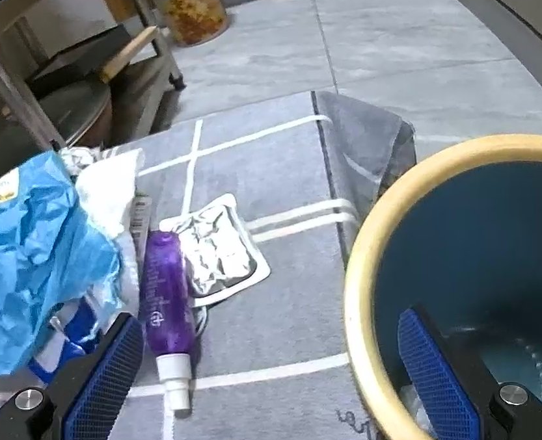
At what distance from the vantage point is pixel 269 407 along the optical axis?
22.3 centimetres

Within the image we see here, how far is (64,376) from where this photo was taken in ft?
0.260

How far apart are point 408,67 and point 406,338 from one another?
83.8 centimetres

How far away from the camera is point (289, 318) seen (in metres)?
0.259

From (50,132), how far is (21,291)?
332mm

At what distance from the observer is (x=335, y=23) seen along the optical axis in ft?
3.409

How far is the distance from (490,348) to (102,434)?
443 mm

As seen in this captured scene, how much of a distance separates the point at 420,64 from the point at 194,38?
2.400ft

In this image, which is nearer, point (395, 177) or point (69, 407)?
point (69, 407)

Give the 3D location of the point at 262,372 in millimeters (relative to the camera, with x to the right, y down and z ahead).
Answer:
(-5, 96, 239)

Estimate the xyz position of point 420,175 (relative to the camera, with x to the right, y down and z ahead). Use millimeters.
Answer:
(103, -30, 262)

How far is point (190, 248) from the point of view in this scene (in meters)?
0.310

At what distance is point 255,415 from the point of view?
22.1cm

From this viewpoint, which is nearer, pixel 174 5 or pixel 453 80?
pixel 453 80

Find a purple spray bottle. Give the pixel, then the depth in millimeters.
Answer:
(168,290), 256 millimeters

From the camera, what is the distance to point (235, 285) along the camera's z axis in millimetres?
288

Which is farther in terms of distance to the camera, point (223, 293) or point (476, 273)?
point (476, 273)

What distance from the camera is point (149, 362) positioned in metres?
0.265

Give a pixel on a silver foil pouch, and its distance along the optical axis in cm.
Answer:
(220, 257), 30.1 cm
